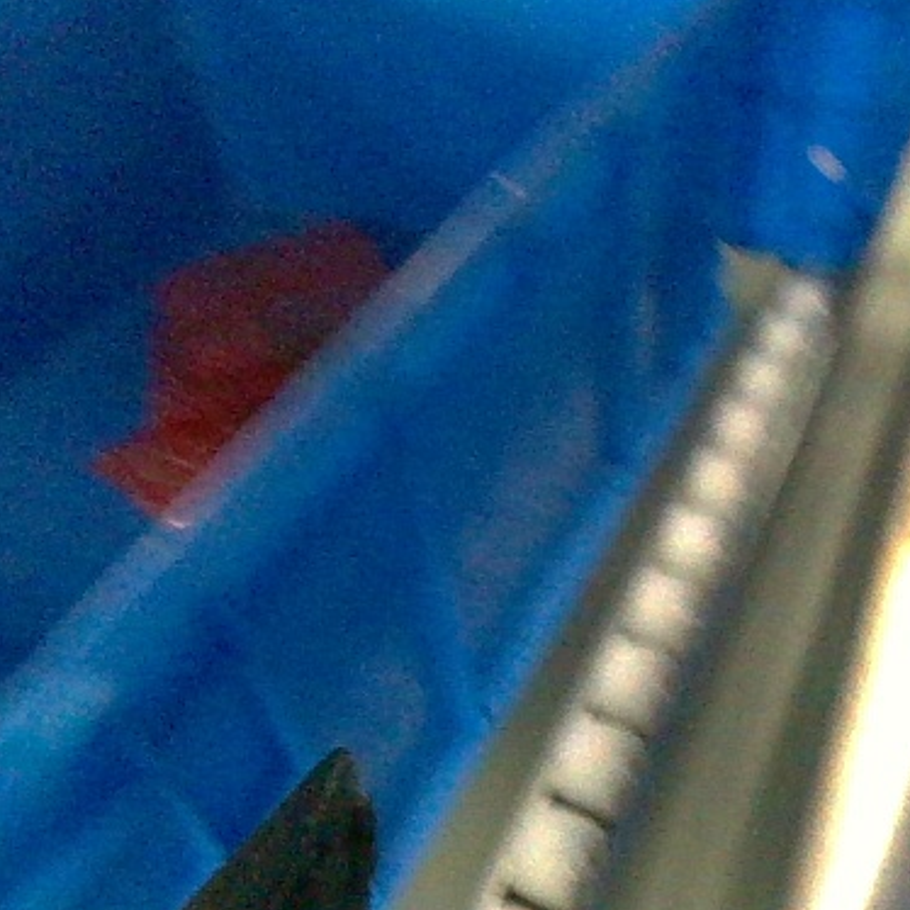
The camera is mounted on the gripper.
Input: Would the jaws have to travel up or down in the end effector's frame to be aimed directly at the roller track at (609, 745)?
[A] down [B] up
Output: [A]
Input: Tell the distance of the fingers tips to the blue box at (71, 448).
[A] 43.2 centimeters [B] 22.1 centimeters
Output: [A]
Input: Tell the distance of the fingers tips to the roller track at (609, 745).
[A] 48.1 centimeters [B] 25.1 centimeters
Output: [B]
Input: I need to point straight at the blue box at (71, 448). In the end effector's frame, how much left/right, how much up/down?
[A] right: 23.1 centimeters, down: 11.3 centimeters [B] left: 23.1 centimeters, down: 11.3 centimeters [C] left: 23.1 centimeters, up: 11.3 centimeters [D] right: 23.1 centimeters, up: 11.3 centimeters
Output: [B]
